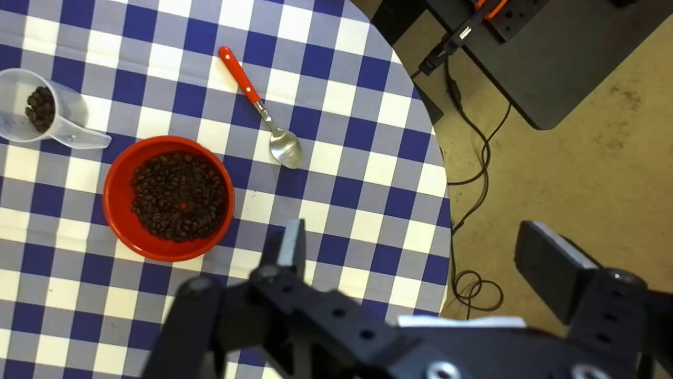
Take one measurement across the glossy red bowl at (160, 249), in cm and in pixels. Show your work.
Actual span ≈ 16.0 cm
Edge pixels: (168, 136), (168, 261)
Span in pixels = 261 - 136 = 125 px
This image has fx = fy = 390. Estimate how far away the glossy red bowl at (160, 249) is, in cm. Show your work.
Distance = focal length * actual span / span in pixels = 390 * 16.0 / 125 = 49.9 cm
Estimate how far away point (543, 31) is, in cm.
53.8
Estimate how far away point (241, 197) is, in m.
0.550
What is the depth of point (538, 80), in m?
0.545
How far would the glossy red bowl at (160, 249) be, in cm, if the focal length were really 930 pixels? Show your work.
Distance = focal length * actual span / span in pixels = 930 * 16.0 / 125 = 119.0 cm
